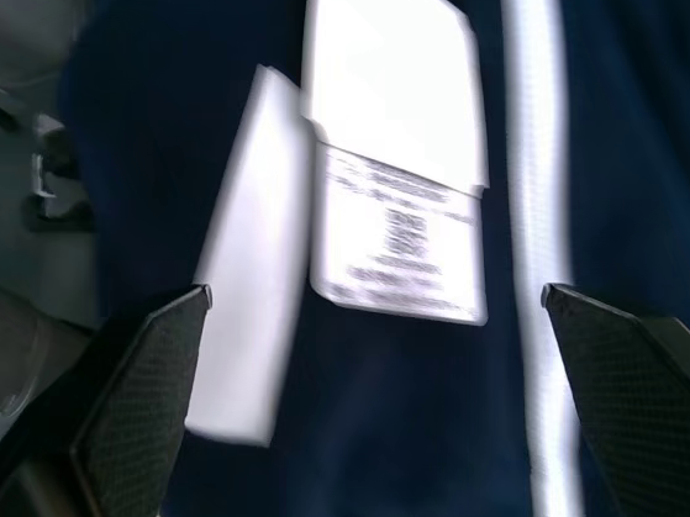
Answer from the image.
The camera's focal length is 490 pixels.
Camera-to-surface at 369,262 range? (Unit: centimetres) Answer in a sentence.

The camera is 14.1 cm from the surface at 369,262.

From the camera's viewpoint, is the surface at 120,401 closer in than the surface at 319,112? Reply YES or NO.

YES

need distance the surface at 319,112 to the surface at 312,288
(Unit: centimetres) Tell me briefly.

Around 5.1 cm.

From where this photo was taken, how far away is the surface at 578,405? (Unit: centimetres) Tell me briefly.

9.1 cm from the camera.

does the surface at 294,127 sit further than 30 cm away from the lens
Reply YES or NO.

NO

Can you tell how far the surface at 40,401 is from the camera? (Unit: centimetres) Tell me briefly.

Around 6.0 cm.

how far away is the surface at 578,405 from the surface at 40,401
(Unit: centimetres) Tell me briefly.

About 8.8 cm, straight-line.

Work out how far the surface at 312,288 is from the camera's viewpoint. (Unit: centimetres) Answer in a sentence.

It's 14.3 cm away.

